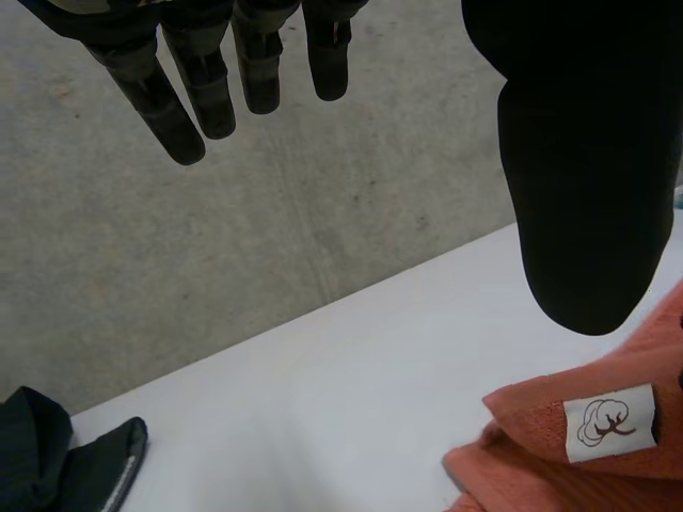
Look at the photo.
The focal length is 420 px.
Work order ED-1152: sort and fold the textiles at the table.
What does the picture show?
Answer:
Black robotic fingers hang above a white surface with a coral cloth and a dark piece of fabric on it, beside a grey, concrete-like area.
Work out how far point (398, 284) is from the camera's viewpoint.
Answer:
about 69.3 cm
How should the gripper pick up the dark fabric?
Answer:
Pinch a raised fold gently and lift it slowly so the fabric doesn't snag.
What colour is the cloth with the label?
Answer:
The cloth with the label is a coral or orange-red colour.
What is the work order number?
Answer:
ED-1152
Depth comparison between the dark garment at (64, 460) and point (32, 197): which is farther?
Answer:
point (32, 197)
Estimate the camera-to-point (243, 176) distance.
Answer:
about 62.8 cm
